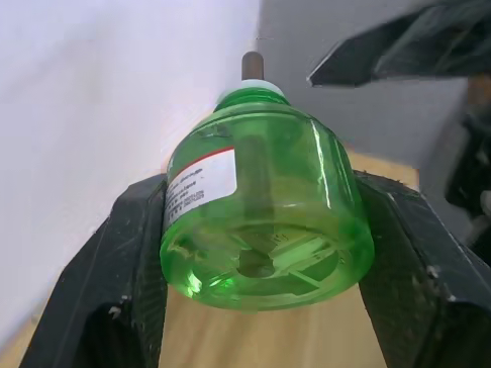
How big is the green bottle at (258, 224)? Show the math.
Actual span ≈ 5.4 cm
Edges: (221, 98), (283, 308)
Span in the image = √((283 − 221)² + (308 − 98)²) = 219 px
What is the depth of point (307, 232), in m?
0.07
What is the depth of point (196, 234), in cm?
7.2
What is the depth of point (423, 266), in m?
0.06
